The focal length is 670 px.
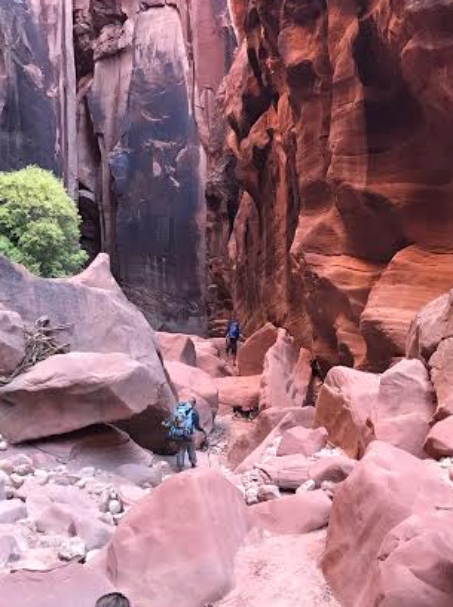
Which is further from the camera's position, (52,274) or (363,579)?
(52,274)

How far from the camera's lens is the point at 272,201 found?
66.4 feet

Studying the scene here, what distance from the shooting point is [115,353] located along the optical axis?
1285 centimetres

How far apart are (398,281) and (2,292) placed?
24.5 ft

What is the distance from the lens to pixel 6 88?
22279 mm

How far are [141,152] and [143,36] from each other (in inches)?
243

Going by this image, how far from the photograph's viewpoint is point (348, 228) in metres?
14.2

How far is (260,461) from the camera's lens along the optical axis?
9.59 m

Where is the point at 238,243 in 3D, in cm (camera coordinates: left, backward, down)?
(-41, -2567, -220)

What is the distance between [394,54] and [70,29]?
20.7m

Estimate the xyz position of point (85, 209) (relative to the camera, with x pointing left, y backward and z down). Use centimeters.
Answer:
(706, -3368, -465)

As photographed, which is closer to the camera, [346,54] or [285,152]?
[346,54]

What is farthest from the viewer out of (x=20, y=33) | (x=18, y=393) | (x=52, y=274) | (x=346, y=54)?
(x=20, y=33)

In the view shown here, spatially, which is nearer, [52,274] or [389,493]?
[389,493]

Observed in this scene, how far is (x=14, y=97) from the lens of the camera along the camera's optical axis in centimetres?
2263

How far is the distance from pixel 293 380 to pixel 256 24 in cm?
936

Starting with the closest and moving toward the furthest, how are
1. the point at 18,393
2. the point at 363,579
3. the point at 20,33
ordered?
the point at 363,579 → the point at 18,393 → the point at 20,33

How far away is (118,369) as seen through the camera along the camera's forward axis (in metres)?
11.6

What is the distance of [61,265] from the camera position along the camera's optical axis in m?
18.6

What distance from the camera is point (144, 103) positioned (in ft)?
111

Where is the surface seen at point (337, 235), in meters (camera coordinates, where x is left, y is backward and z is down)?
(-2.33, -14.71, -1.40)

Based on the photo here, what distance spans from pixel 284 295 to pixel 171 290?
15.0 meters

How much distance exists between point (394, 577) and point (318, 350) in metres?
11.7
